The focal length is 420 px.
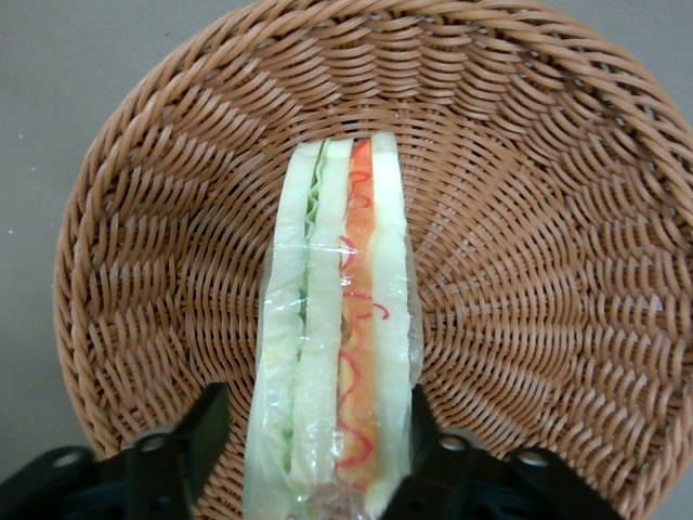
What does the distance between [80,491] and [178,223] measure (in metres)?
0.137

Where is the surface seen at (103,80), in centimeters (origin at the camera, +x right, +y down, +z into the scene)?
(-12.8, -9.6, 21.7)

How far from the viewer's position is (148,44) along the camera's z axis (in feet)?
0.697

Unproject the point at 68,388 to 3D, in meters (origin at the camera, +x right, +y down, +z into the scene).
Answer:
(-0.130, 0.057, 0.193)

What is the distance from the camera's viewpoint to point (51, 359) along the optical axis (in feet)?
0.820

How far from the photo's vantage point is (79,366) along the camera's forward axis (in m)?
0.189

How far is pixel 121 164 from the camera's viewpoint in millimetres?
171

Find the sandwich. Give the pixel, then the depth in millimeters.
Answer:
[336,325], 138 millimeters

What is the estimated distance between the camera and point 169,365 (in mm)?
227

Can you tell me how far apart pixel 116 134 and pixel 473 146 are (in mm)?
159

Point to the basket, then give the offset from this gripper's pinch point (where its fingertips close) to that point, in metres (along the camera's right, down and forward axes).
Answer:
(541, 271), offset (0.110, -0.050, 0.049)

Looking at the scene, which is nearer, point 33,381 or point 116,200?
point 116,200

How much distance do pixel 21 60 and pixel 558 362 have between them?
32.1 centimetres

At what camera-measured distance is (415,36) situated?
16.7 cm

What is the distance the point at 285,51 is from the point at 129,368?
16.7 centimetres

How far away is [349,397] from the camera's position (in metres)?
0.126

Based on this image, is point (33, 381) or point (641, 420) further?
point (33, 381)

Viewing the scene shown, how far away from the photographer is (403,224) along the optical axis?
160 mm

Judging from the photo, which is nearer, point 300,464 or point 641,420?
point 300,464
